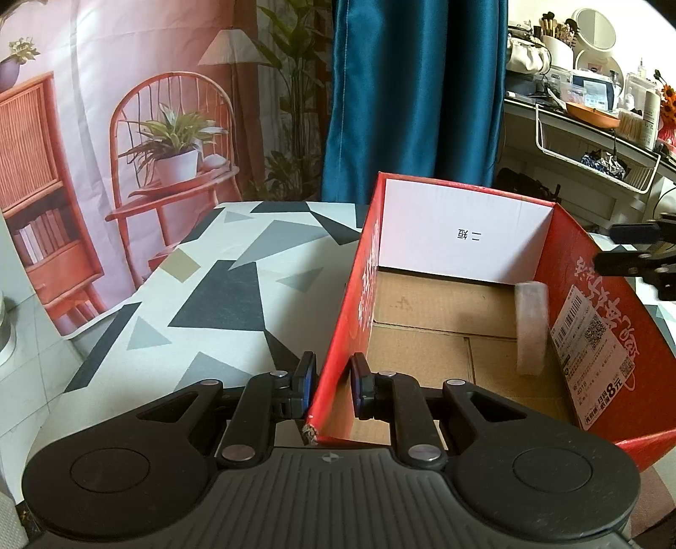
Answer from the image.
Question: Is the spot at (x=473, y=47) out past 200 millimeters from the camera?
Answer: yes

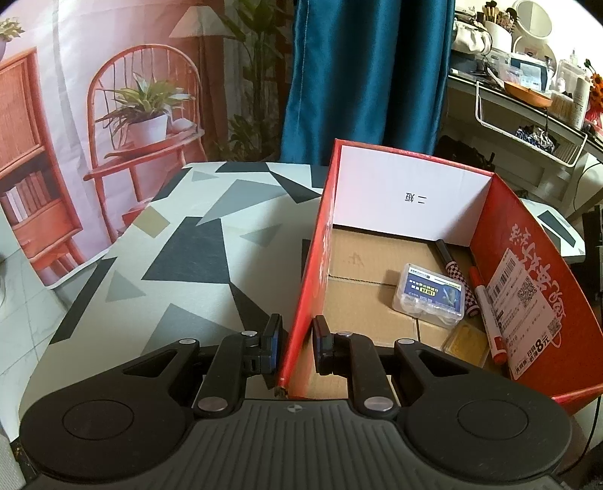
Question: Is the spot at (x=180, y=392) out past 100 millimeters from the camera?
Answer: no

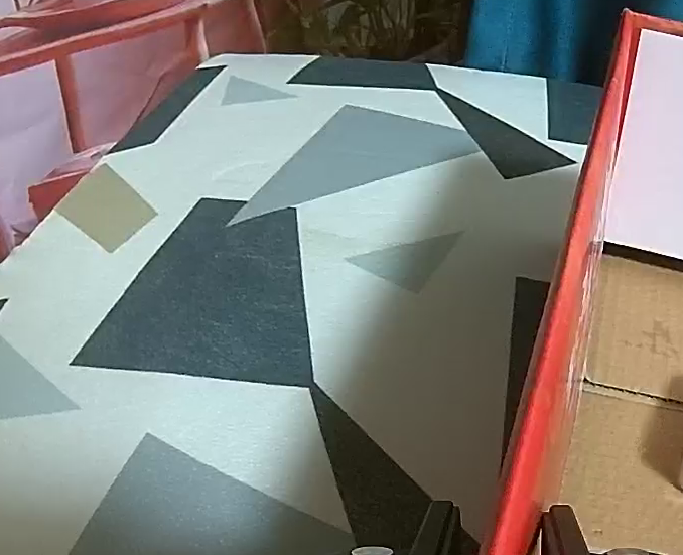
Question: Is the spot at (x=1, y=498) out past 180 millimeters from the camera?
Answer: yes

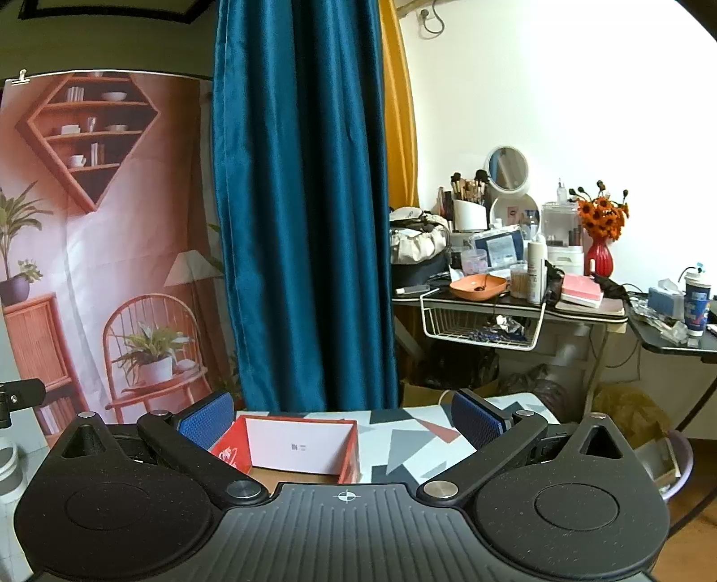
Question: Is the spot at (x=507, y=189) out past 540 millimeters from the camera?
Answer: yes

